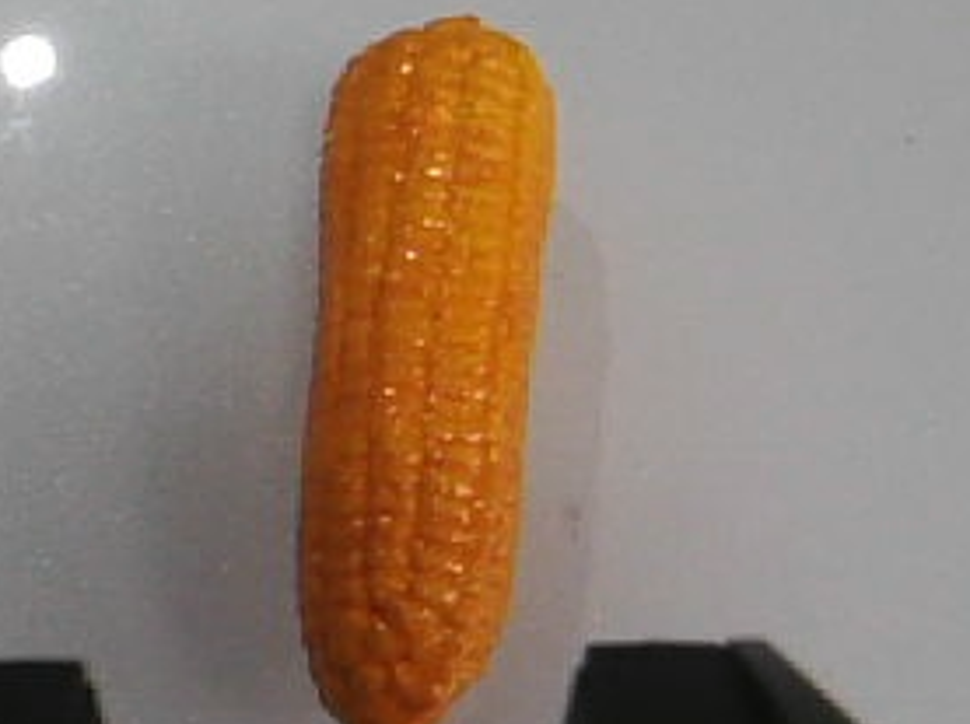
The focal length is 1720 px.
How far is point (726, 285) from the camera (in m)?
0.345
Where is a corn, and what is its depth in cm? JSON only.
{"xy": [439, 117], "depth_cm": 31.3}
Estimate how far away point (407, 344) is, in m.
0.297
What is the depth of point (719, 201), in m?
0.352
